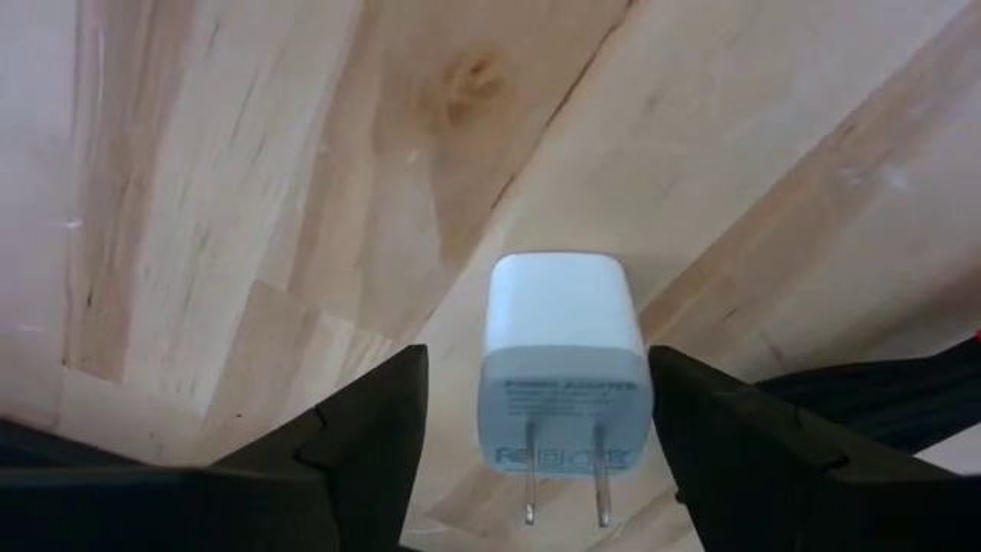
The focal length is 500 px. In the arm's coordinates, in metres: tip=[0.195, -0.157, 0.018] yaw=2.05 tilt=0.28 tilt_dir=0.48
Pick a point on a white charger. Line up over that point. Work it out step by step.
White charger: pixel (558, 368)
Going straight down, the gripper lands at: (540, 367)
Gap right in the image ≈ 0.001 m
Gap up in the image ≈ 0.017 m
Image right, in the arm's axes = (cos(yaw), sin(yaw)) = (cos(2.05), sin(2.05)) = (-0.461, 0.887)
Image up, in the arm's axes = (-sin(yaw), cos(yaw)) = (-0.887, -0.461)
Move = gap right · image right + gap up · image up = 0.001 · (-0.461, 0.887) + 0.017 · (-0.887, -0.461) = (-0.016, -0.007) m
New position = tip + move = (0.195, -0.157) + (-0.016, -0.007) = (0.179, -0.164) m
Length of the move = √((-0.016)² + (-0.007)²) = 0.017 m
Already lined up (within 0.02 m)? 0.017 < 0.02, so yes
